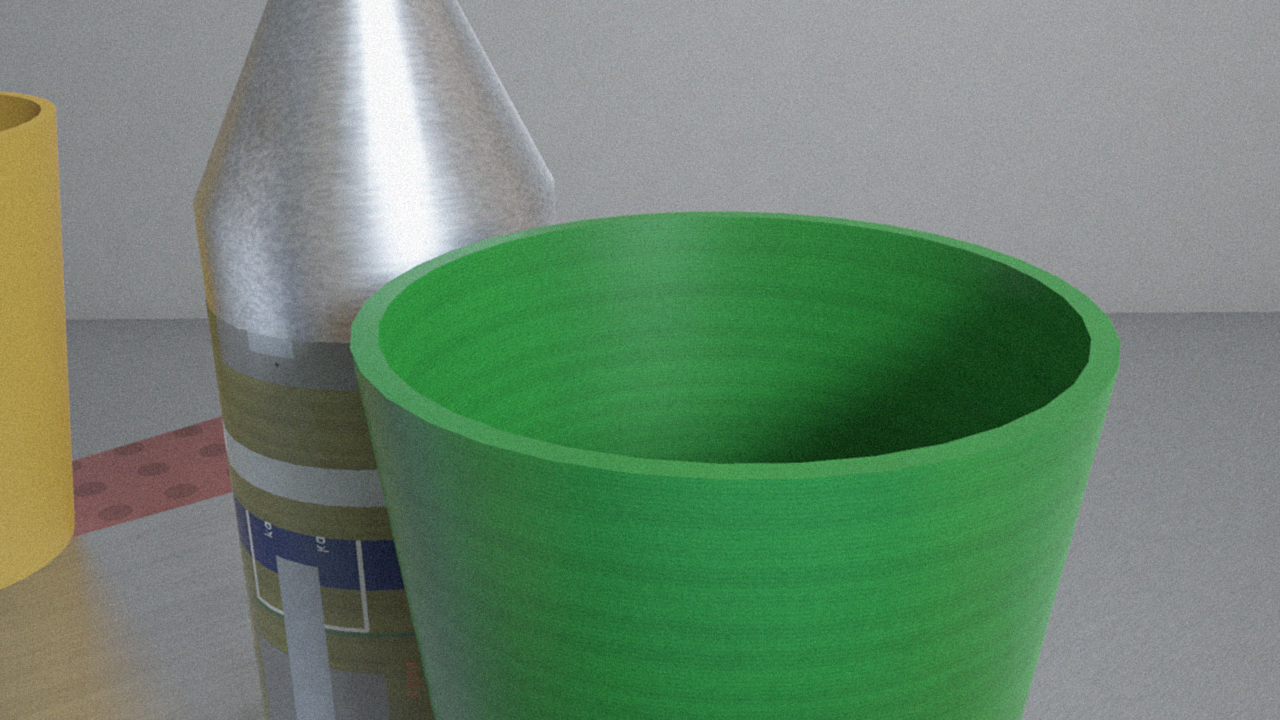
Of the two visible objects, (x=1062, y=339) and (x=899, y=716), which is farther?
(x=1062, y=339)

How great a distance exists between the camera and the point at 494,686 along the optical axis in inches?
5.28

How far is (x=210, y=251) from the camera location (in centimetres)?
19.4

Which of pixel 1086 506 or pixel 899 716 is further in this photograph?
pixel 1086 506

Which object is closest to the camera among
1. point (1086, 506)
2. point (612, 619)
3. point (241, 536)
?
point (612, 619)

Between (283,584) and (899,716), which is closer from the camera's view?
(899,716)

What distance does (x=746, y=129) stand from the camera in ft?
7.87

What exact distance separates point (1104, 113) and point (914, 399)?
2.39m

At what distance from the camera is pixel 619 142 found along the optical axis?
240.9 cm

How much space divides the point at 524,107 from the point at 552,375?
225.7 centimetres

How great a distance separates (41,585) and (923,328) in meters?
0.23

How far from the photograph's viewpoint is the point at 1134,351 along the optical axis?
7.675ft

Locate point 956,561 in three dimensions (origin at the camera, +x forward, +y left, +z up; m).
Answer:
(0.121, -0.029, -0.019)

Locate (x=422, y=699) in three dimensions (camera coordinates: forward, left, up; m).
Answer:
(0.212, 0.036, -0.056)

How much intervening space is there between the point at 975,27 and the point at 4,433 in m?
2.25

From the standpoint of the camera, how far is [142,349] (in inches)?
94.05

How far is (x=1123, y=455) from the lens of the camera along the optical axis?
1947 millimetres

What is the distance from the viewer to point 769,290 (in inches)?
7.46

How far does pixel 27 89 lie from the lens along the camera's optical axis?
7.797ft

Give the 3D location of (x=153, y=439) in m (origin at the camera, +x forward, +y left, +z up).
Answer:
(0.381, 0.143, -0.023)

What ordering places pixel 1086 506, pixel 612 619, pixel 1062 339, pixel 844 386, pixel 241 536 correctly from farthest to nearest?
pixel 1086 506 → pixel 241 536 → pixel 844 386 → pixel 1062 339 → pixel 612 619

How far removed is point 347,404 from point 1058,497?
106 millimetres

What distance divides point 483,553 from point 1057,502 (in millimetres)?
57
